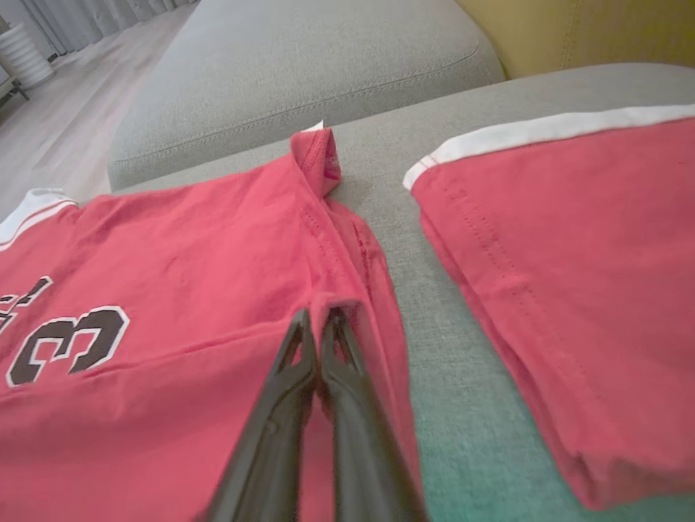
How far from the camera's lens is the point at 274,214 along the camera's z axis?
0.216m

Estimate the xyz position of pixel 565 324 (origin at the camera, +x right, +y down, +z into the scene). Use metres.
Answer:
(0.074, 0.022, 0.127)

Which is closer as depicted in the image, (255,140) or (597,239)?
(597,239)

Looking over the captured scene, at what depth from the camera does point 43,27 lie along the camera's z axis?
9.226 feet

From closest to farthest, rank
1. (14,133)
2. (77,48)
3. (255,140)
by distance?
(255,140) → (14,133) → (77,48)

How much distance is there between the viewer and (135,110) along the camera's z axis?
52.4 centimetres

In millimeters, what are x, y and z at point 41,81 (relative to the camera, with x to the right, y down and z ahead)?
(-2246, -1332, 2463)

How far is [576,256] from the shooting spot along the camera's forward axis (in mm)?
132

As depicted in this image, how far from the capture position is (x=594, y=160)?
0.153 meters

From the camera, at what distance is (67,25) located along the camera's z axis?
285.1cm

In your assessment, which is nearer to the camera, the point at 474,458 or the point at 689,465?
the point at 689,465

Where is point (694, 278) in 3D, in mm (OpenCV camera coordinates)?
(106, 5, 115)

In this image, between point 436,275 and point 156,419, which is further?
point 436,275

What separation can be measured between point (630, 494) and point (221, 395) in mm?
138

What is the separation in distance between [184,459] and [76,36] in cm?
410.6

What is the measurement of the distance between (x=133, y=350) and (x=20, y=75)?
11.116 ft

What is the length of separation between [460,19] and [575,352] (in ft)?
1.654

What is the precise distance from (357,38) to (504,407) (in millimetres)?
488

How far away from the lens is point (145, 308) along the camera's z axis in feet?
0.598

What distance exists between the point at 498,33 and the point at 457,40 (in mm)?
60

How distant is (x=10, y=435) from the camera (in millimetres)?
144

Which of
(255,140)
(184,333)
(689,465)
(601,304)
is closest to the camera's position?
(689,465)

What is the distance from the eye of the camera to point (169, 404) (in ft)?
0.453
